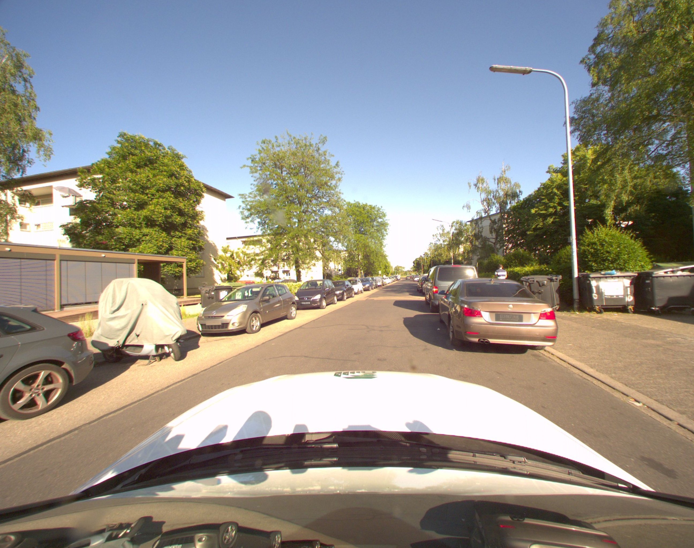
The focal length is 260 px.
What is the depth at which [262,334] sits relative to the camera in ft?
25.0

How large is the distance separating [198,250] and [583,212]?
4682 cm

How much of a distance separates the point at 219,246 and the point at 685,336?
1478 inches

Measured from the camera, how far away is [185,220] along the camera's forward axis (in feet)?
72.9

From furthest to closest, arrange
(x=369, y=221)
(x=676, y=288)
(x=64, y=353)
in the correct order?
(x=369, y=221) → (x=676, y=288) → (x=64, y=353)

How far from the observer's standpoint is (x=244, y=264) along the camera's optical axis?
30.6 metres

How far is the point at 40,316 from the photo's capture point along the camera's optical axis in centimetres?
345

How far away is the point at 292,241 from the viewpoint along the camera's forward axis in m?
26.1

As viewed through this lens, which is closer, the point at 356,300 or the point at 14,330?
the point at 14,330

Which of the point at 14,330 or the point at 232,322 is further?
the point at 232,322

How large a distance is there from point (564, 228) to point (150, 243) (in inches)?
1874

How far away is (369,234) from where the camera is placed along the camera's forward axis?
229 ft

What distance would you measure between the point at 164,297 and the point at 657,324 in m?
11.6

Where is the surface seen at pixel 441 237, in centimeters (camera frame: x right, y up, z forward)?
(2342, 907, 6756)

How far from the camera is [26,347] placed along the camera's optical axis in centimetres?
316

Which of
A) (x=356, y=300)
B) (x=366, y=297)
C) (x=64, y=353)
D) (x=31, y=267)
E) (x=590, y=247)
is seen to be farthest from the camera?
(x=366, y=297)

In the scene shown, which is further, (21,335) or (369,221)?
(369,221)

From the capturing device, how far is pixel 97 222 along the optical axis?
18.3 meters

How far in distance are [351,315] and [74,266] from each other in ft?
41.0

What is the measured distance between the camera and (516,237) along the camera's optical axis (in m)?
47.0

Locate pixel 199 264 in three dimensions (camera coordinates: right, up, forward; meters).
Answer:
(-13.25, 0.66, 22.58)

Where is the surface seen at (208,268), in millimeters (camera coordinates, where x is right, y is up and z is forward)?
(-17492, 486, 31806)

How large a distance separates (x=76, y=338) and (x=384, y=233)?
2711 inches
